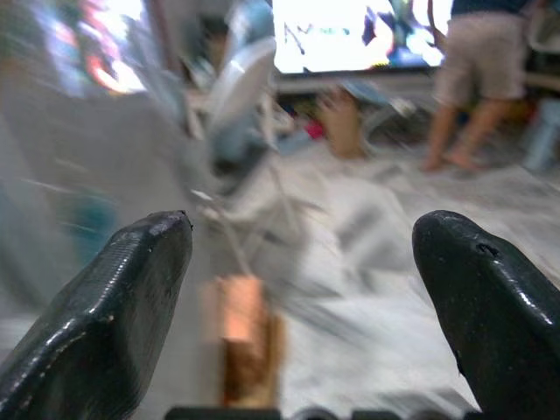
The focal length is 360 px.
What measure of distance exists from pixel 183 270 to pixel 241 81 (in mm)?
864

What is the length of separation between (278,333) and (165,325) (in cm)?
100.5

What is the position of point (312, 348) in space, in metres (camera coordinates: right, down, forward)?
(0.081, 0.390, 1.000)

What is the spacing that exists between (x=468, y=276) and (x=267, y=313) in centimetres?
104.9

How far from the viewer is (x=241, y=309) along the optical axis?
87.7 cm

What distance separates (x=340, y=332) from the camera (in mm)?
1036

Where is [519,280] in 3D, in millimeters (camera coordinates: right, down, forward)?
(43, 13, 65)

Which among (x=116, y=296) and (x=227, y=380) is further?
(x=227, y=380)

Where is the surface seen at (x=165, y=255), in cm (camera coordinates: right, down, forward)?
(-2.7, 1.0, 8.1)

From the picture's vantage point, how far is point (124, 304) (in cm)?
6.2

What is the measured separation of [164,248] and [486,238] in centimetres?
7.2

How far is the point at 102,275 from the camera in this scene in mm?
64

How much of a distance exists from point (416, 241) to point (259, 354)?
0.862 m

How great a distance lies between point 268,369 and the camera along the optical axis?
0.916 metres

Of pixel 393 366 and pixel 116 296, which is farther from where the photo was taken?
pixel 393 366

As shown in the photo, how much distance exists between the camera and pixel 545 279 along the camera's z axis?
68 millimetres

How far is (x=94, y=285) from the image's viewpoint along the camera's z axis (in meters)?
0.061

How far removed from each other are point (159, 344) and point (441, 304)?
0.068 meters

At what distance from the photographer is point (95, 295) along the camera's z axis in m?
0.060

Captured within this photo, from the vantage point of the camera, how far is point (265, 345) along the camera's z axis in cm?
94.5
